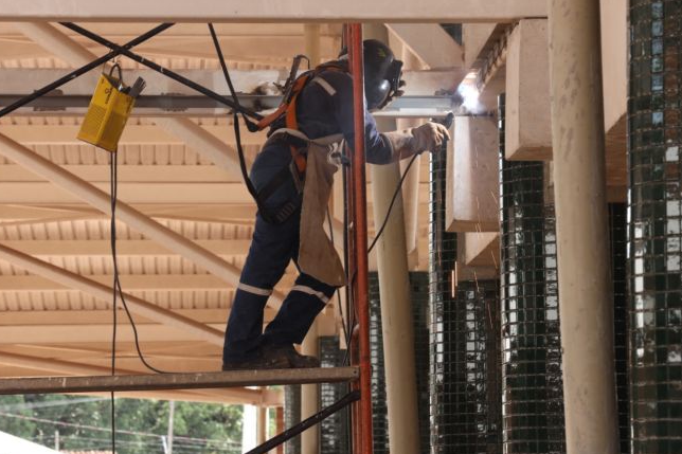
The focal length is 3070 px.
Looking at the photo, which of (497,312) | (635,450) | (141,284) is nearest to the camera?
(635,450)

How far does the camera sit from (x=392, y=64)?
16.2 meters

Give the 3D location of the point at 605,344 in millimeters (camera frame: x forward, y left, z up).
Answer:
(12825, -1101, -490)

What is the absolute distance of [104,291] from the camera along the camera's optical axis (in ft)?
129

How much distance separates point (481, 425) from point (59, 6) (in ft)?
26.7

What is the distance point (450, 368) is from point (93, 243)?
1065 inches

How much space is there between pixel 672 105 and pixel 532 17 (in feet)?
14.6

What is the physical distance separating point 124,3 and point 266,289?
5.26 feet

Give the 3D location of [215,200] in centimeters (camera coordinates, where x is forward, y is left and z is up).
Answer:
(4205, 172, 36)

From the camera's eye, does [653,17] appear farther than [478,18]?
No

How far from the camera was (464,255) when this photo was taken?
2272cm

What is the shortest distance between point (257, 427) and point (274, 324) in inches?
1971

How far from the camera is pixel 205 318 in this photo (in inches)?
2144

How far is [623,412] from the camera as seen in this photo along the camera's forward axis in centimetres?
1758

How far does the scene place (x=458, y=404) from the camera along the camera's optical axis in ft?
73.0

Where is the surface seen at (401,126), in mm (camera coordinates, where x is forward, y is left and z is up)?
(25819, -512, 845)

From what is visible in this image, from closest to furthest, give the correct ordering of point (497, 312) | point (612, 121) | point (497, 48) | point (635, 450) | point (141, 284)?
point (635, 450)
point (612, 121)
point (497, 48)
point (497, 312)
point (141, 284)

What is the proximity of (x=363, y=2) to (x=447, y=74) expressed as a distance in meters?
4.98

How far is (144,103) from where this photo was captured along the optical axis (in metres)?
21.5

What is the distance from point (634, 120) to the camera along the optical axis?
461 inches

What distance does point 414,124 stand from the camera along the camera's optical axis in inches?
1020

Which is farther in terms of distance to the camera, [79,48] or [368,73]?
[79,48]

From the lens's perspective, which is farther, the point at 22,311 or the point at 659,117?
the point at 22,311
